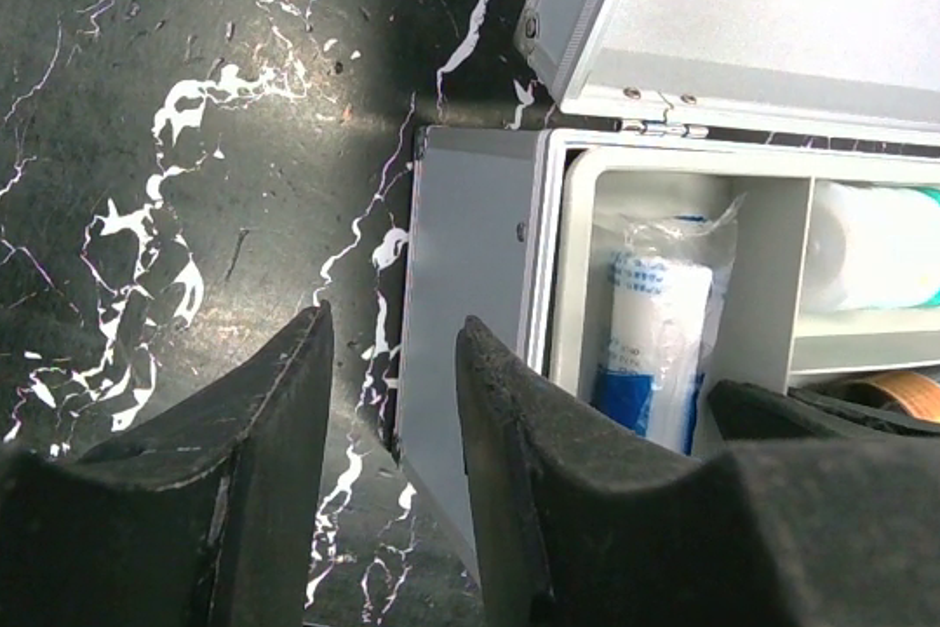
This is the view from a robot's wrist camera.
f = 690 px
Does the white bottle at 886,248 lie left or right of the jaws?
right
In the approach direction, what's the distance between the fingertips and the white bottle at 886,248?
0.058 m
